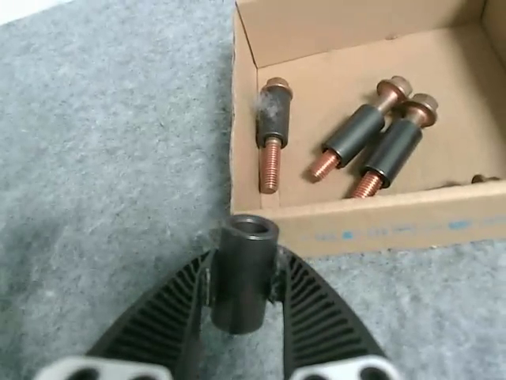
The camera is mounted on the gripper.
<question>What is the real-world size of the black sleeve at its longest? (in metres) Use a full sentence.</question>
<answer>The true length of the black sleeve, not its pixel size, is 0.040 m.</answer>
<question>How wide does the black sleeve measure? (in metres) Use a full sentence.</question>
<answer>The real width of the black sleeve is roughly 0.022 m.</answer>
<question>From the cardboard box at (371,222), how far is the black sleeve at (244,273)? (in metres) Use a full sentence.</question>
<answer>The cardboard box and the black sleeve sit about 0.057 m from each other.</answer>
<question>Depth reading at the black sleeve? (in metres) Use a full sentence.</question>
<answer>The scene depth at the black sleeve is 0.114 m.</answer>
